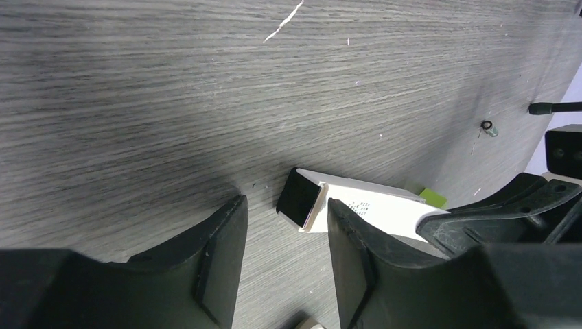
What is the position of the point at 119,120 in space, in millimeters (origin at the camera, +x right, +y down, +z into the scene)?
(-58, -15, 100)

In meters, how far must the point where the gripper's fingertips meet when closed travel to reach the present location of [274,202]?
0.019

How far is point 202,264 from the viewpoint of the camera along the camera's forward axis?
7.6 centimetres

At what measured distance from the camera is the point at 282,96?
139 mm

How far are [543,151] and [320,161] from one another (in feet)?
2.219

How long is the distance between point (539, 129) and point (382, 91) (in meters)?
0.550

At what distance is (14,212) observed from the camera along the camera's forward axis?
0.092 meters

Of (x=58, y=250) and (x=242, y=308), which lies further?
(x=242, y=308)

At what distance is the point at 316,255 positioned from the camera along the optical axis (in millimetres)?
223

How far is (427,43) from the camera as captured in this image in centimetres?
19.7

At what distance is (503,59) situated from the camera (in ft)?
0.954

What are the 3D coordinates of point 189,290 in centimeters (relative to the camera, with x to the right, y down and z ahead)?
(-2.3, 2.8, 6.6)

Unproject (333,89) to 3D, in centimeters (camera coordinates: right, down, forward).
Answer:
(2.3, -4.1, 15.9)

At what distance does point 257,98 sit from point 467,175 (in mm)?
349

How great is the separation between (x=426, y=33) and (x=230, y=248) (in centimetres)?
18.0

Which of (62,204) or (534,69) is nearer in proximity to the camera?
(62,204)

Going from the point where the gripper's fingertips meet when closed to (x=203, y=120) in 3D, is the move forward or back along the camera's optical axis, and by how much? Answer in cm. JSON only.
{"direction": "back", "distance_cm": 3.0}

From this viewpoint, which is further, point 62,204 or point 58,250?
point 62,204

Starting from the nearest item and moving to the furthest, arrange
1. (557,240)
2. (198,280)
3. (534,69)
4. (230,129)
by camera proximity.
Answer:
(198,280) < (230,129) < (557,240) < (534,69)

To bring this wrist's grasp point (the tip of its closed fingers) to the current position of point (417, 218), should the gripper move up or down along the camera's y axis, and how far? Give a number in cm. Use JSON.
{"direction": "down", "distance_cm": 2.2}

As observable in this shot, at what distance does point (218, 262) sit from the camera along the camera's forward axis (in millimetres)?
90

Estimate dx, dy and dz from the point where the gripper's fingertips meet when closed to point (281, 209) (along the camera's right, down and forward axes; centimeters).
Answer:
(-0.2, 0.7, 1.7)

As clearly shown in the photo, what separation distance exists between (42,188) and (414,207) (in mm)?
211

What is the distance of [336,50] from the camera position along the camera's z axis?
14.9cm

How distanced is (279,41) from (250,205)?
8.2cm

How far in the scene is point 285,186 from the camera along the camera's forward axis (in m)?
0.167

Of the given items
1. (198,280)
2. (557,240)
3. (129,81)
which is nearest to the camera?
(198,280)
